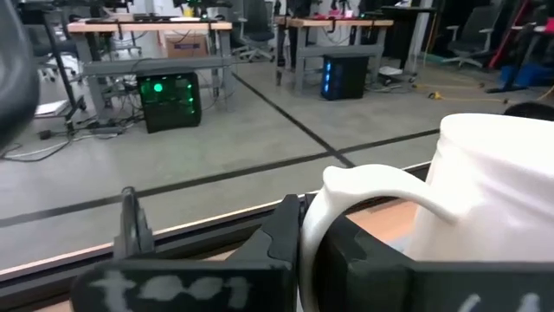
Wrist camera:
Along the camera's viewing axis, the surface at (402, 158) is 2.0 m out.
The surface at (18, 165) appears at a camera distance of 1.8 m.
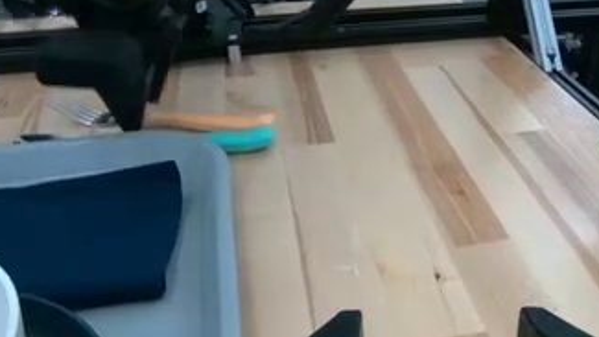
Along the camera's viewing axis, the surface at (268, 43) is 0.7 m out.
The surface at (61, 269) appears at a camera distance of 0.4 m.
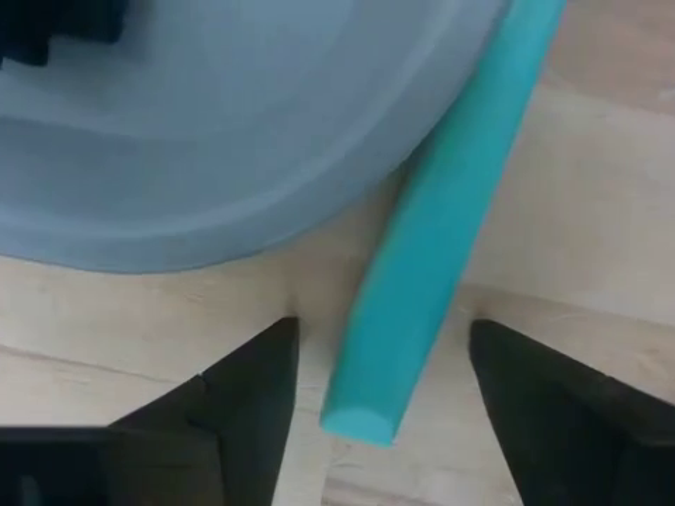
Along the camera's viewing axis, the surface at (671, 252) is 0.1 m out.
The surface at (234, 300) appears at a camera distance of 0.1 m.
